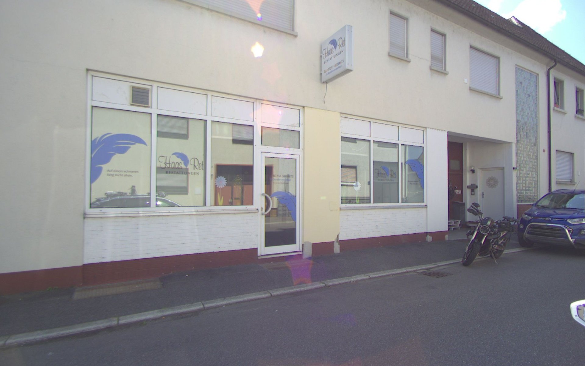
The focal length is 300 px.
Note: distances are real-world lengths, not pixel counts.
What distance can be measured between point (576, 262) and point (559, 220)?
4.20ft

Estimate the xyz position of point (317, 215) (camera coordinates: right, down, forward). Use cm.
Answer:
(53, 68, 699)

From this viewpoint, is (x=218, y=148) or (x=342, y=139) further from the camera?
(x=218, y=148)

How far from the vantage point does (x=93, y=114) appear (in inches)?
193

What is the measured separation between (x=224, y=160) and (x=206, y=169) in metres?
6.92

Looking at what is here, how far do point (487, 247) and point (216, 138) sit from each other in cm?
630

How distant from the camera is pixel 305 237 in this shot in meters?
6.83

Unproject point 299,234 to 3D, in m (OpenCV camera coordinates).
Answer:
(0.11, 1.06, 6.77)

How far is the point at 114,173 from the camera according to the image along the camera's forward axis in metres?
5.08

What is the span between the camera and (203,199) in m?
5.71

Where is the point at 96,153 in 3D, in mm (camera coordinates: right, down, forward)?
(-3252, -500, 4911)

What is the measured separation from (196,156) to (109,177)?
147cm

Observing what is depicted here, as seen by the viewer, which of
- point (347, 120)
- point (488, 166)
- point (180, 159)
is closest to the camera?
point (180, 159)

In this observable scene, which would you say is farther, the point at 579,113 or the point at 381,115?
the point at 579,113

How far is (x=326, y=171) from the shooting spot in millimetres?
7112

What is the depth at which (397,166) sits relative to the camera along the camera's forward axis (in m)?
8.47

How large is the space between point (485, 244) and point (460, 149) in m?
7.47

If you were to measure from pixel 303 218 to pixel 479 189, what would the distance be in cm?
950

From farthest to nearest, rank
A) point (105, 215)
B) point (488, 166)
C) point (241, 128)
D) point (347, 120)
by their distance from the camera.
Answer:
1. point (488, 166)
2. point (347, 120)
3. point (241, 128)
4. point (105, 215)

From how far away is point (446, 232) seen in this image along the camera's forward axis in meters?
10.7

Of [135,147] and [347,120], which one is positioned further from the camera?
[347,120]

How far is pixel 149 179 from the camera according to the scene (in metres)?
5.31

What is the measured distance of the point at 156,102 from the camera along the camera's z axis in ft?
17.7
